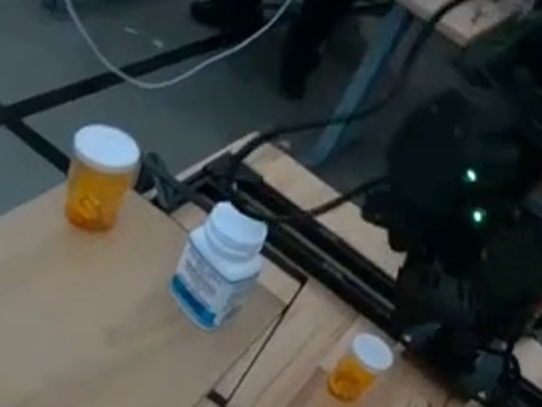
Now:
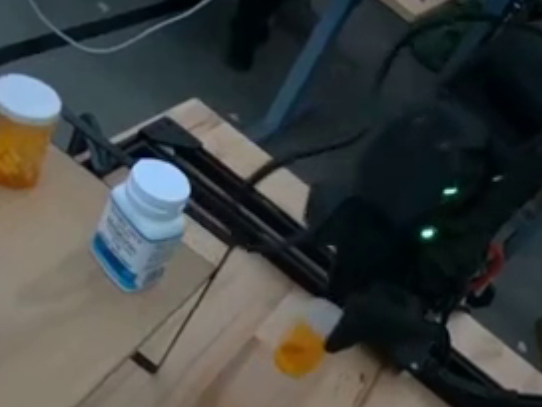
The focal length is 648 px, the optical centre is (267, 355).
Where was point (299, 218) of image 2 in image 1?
[364, 250]
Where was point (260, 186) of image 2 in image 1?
[321, 218]
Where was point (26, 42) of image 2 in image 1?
[85, 82]
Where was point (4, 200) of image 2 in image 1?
[85, 243]
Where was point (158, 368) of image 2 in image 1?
[227, 402]
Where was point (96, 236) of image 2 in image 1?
[175, 277]
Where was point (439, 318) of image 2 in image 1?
[505, 345]
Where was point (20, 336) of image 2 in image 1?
[105, 377]
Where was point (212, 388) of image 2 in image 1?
out of view
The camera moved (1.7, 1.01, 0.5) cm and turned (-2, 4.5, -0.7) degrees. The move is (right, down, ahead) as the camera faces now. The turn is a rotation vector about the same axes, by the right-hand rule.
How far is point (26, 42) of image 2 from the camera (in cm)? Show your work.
Match in image 1: (85, 82)
Lens distortion: small
Without the rotation = (85, 82) rotated by (2, -4.5, 0.7) degrees = (29, 45)
Shift in x = 29 - 26 = 3 px, too small to triangulate
Estimated depth ≈ 220.0 cm
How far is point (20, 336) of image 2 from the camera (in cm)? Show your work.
Match in image 1: (105, 377)
Lens distortion: small
Without the rotation = (105, 377) rotated by (2, -4.5, 0.7) degrees = (50, 352)
Shift in x = 50 - 20 = 30 px
Pixels from centre = 50 - 267 = -217 px
Depth = (focal length · move right - pixels from centre · move ahead) / shift = (648 · 1.7 - (-217) · 0.5) / 30 = (1101.6 - (-108.5)) / 30 = 1210.1 / 30 = 40.3 cm
